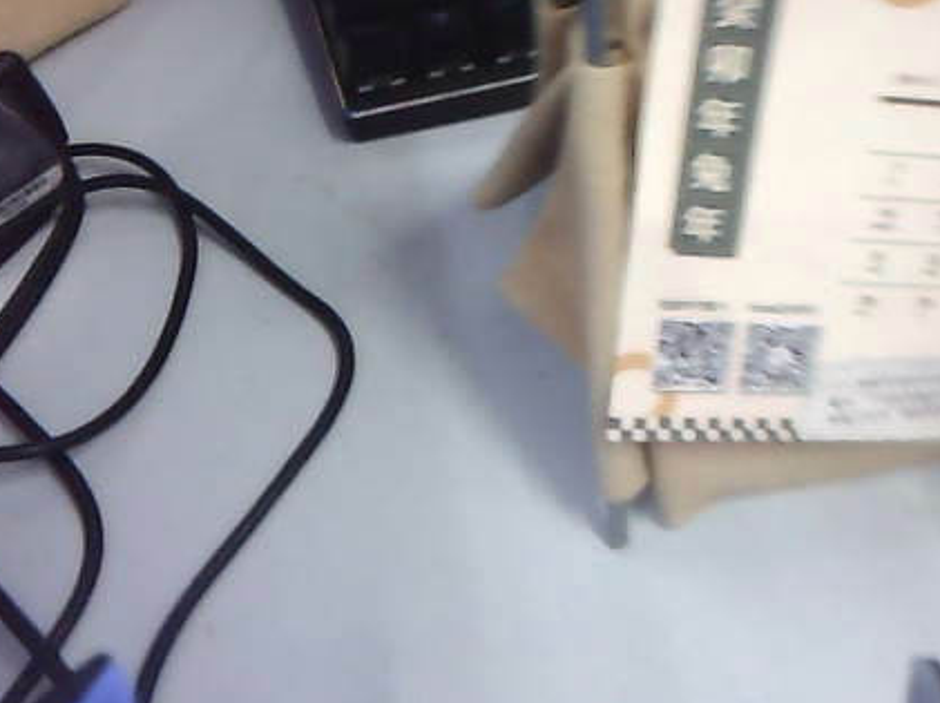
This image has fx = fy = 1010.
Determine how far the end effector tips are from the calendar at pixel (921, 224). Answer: The calendar at pixel (921, 224) lies roughly 15.6cm from the fingertips.
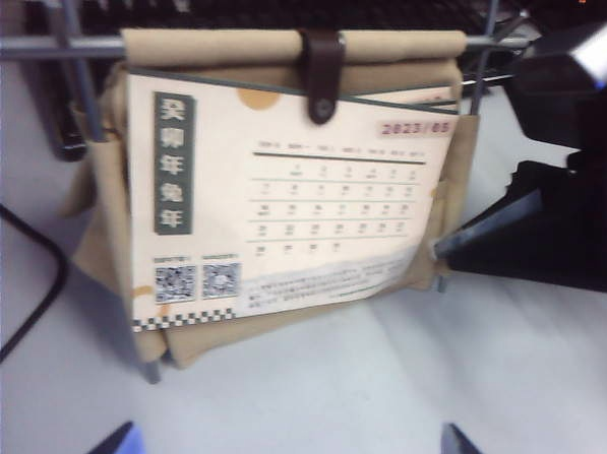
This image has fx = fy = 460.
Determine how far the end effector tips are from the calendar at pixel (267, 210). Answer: The calendar at pixel (267, 210) lies roughly 13.2cm from the fingertips.
